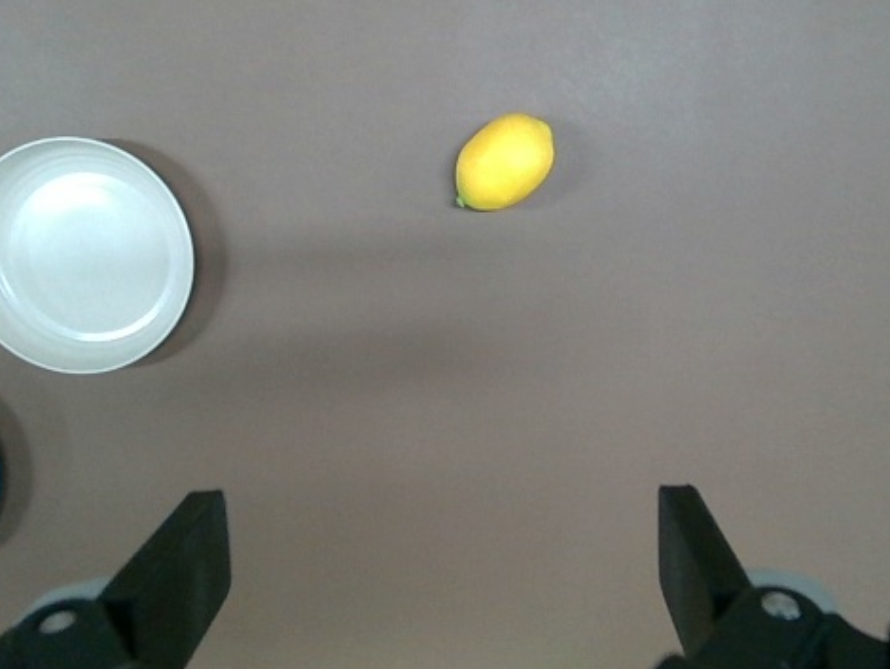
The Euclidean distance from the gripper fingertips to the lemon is 40.5 cm.
